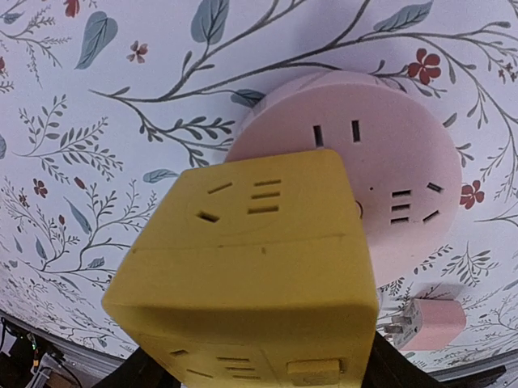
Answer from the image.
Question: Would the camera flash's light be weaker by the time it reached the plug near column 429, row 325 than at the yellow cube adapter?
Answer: Yes.

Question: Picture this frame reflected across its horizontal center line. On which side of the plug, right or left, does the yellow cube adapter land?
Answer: Left.

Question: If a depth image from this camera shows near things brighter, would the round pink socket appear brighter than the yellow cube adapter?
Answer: No.

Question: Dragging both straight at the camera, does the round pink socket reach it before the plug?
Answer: Yes.

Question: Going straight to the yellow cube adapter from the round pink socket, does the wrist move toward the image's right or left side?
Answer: Left.

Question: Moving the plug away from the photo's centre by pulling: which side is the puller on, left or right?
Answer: Right.

